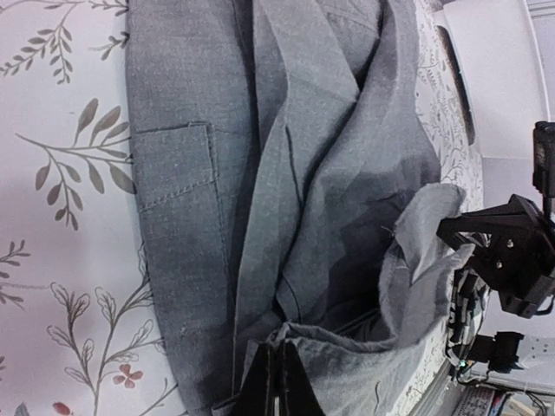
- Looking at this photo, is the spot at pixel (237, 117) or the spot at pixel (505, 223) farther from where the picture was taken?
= spot at pixel (505, 223)
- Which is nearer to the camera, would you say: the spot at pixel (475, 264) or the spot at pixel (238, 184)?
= spot at pixel (238, 184)
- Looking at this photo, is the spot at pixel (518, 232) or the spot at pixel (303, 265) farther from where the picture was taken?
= spot at pixel (518, 232)
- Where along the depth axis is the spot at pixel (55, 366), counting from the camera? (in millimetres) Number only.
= 78
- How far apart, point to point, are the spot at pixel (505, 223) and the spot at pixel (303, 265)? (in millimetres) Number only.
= 169
